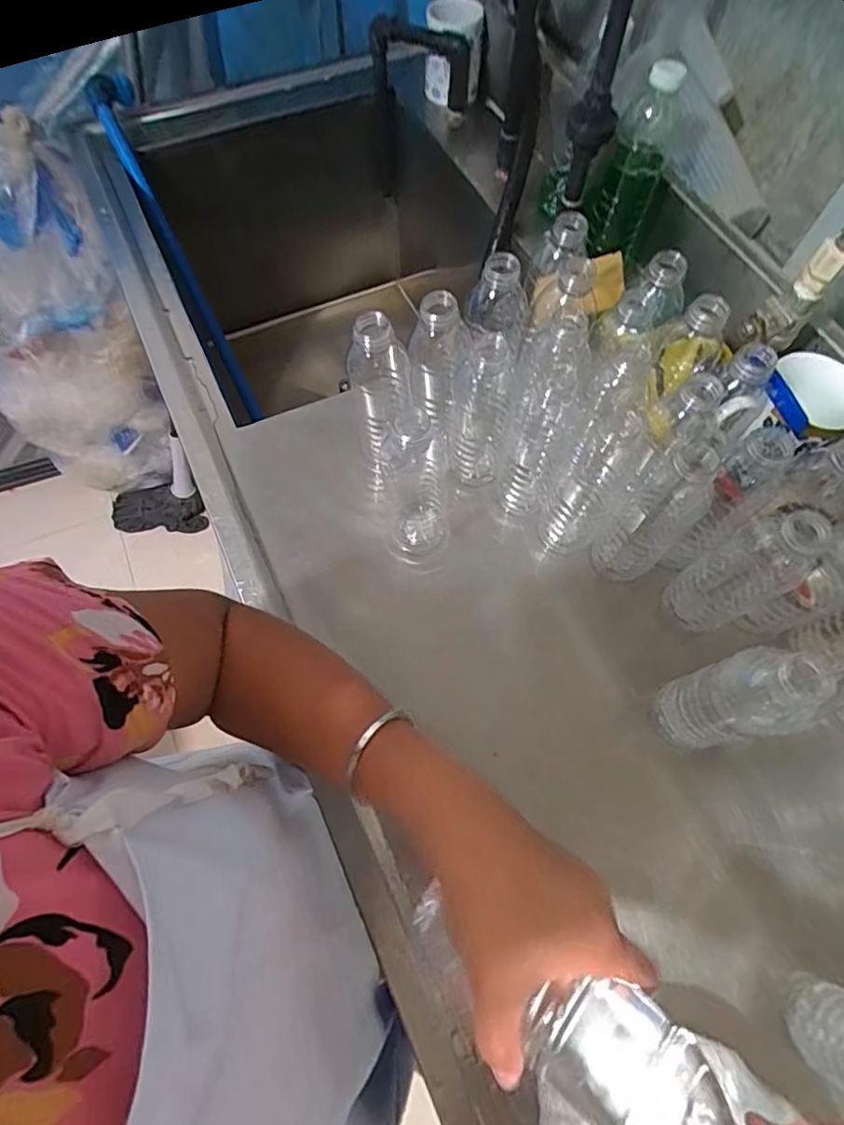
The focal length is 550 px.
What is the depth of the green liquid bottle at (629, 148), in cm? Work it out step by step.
Opposite edges: (670, 57), (598, 255)
Real size ~ 22.7 cm
Apparent size = sqrt((670 - 598)**2 + (255 - 57)**2) = 211 px
Depth = focal length * real size / apparent size = 550 * 22.7 / 211 = 59.2 cm
